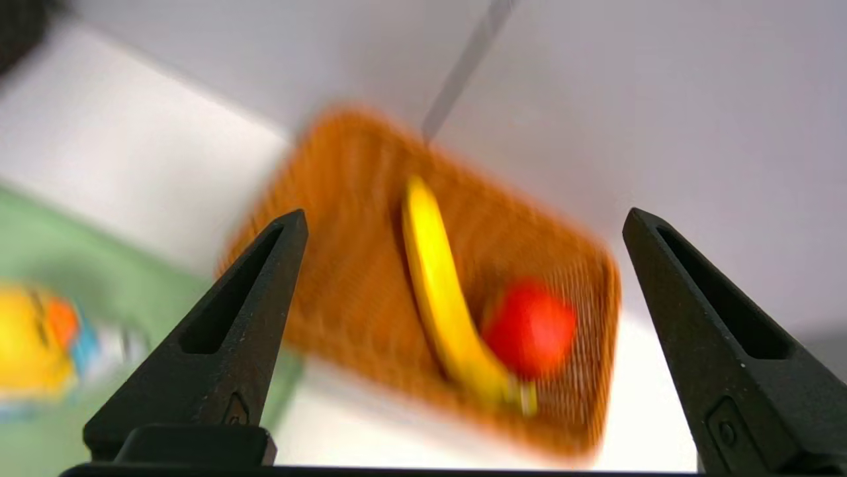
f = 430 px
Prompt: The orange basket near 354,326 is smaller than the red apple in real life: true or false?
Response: false

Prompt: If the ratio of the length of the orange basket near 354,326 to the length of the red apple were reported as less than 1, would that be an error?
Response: yes

